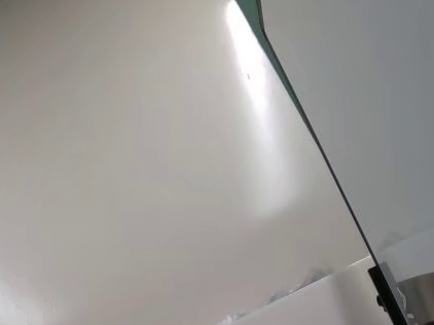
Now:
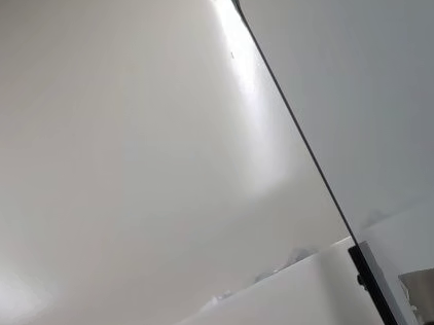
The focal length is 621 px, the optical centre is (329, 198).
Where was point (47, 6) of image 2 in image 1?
[65, 26]
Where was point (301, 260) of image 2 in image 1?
[317, 281]
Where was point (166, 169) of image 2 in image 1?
[180, 187]
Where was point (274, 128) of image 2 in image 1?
[288, 148]
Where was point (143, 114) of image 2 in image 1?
[158, 133]
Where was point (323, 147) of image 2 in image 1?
[347, 167]
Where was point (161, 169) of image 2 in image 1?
[176, 187]
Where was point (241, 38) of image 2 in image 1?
[256, 60]
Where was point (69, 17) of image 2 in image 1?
[86, 37]
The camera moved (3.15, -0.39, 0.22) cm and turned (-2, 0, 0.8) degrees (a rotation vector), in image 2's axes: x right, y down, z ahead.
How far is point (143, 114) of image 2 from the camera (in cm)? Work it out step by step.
Match in image 1: (158, 133)
Lens distortion: small
Corrected for the turn = (158, 133) rotated by (2, 0, -0.8) degrees = (156, 113)
Shift in x = 156 - 143 = 13 px
Pixels from centre = 156 - 329 = -173 px
Depth = (focal length × move right - pixels from centre × move ahead) / shift = (621 × 3.15 - (-173) × 0.22) / 13 = (1956.15 - (-38.06)) / 13 = 1994.21 / 13 = 153.4 cm
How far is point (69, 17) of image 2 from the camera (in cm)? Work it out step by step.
Match in image 1: (86, 37)
Lens distortion: small
Corrected for the turn = (86, 37) rotated by (2, 0, -0.8) degrees = (81, 17)
Shift in x = 81 - 69 = 12 px
Pixels from centre = 81 - 329 = -248 px
Depth = (focal length × move right - pixels from centre × move ahead) / shift = (621 × 3.15 - (-248) × 0.22) / 12 = (1956.15 - (-54.56)) / 12 = 2010.71 / 12 = 167.6 cm
